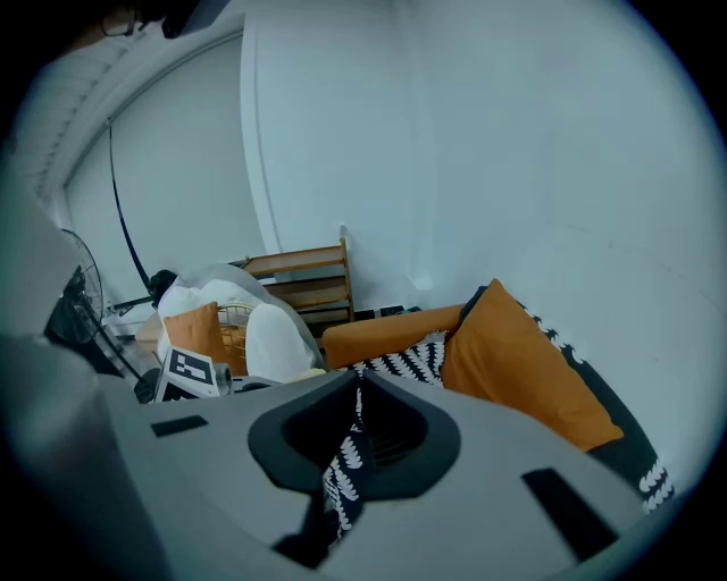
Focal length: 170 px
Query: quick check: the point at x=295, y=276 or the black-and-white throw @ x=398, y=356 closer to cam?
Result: the black-and-white throw @ x=398, y=356
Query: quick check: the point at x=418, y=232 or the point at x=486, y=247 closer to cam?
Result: the point at x=486, y=247
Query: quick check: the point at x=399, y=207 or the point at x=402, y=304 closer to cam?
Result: the point at x=399, y=207
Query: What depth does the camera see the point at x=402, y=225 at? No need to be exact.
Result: about 1141 mm
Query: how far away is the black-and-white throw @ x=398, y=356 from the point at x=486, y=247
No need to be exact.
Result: about 570 mm
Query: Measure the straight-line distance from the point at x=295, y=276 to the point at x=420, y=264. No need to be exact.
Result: about 929 mm
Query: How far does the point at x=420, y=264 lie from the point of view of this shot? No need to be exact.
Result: about 1164 mm
